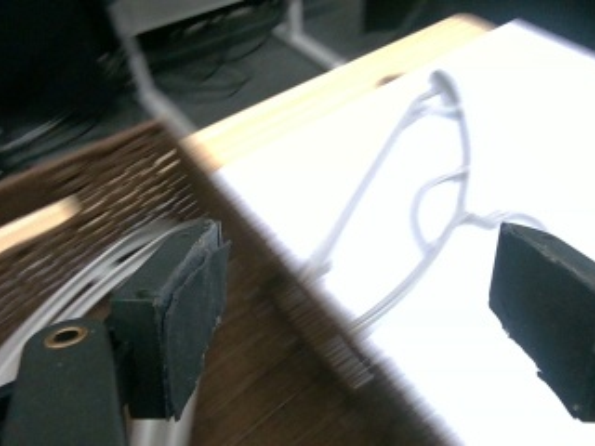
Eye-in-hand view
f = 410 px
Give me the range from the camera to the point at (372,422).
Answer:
~25.0 cm
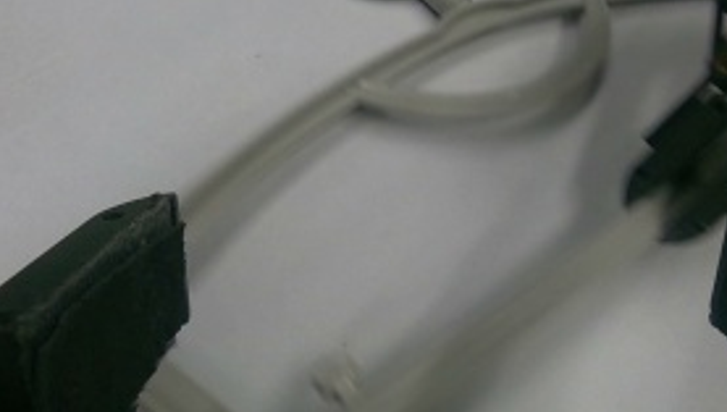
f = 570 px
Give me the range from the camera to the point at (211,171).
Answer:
~17.6 cm
